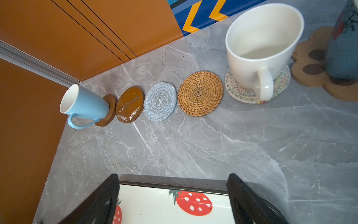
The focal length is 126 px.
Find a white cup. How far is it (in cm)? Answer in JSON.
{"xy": [261, 46], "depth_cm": 20.5}
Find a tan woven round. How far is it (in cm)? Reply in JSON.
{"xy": [200, 93], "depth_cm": 28.8}
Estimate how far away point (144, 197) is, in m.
0.269
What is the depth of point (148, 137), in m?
0.324
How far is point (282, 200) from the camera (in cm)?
17.7
